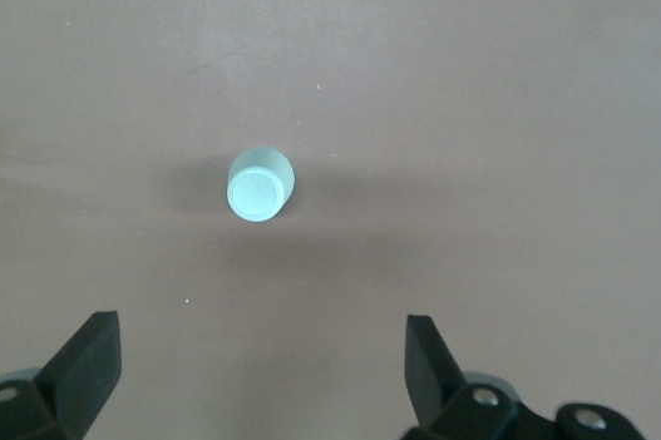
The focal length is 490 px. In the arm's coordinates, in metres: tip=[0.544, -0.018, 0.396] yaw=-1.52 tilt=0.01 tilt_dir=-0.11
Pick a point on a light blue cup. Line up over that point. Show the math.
Light blue cup: at (262, 173)
Where the gripper would land: (286, 170)
Offset right in the picture ≈ -0.023 m
Offset up in the picture ≈ 0.005 m
Picture right, in the arm's axes = (cos(yaw), sin(yaw)) = (cos(-1.52), sin(-1.52)) = (0.051, -0.999)
Picture up, in the arm's axes = (-sin(yaw), cos(yaw)) = (0.999, 0.051)
Move = offset right × picture right + offset up × picture up = -0.023 × (0.051, -0.999) + 0.005 × (0.999, 0.051) = (0.004, 0.023) m
Goal = tip + move = (0.544, -0.018) + (0.004, 0.023) = (0.548, 0.005) m
Distance to move = √(0.004² + 0.023²) = 0.023 m
Lined up before moving (within 0.02 m)? 0.023 ≥ 0.02, so no
